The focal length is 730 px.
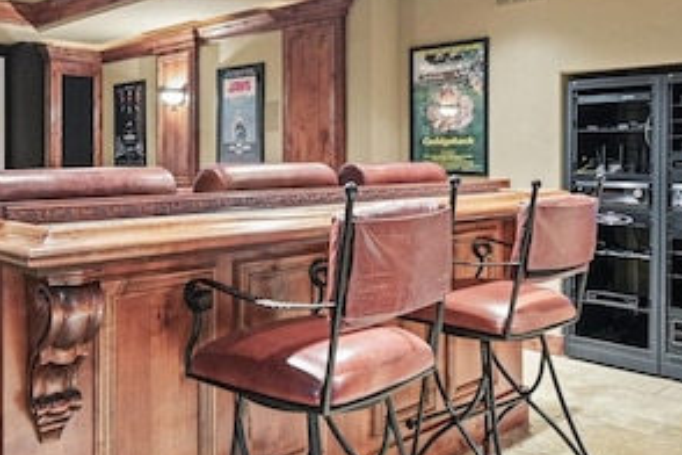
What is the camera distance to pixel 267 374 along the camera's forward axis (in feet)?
5.65

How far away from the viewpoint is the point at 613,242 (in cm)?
470

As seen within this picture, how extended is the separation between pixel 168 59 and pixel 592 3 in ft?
13.7

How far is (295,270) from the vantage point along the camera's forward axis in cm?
232

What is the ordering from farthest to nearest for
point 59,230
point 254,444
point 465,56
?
1. point 465,56
2. point 254,444
3. point 59,230

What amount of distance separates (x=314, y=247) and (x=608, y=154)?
298 cm

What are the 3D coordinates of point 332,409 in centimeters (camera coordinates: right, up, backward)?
(-3, -41, -169)

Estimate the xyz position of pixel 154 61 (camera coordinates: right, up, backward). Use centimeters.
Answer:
(-199, 176, -742)

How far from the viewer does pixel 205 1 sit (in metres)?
5.80

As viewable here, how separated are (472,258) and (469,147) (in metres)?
2.23

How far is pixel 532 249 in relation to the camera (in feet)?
7.74

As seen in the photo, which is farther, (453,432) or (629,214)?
(629,214)

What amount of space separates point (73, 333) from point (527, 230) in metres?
1.37

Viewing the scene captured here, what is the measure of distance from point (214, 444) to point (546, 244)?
1201 mm

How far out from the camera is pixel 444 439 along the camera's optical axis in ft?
9.94

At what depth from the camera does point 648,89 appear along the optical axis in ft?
14.4

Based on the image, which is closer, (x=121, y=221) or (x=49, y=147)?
(x=121, y=221)

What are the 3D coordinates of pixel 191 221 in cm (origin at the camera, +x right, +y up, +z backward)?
(-41, 2, -193)

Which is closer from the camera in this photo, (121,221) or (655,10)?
(121,221)

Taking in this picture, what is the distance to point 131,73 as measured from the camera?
773cm

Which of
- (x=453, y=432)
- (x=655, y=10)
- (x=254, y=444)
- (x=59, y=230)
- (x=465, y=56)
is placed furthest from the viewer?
(x=465, y=56)

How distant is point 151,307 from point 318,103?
391 centimetres

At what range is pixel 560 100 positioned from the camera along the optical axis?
476 cm
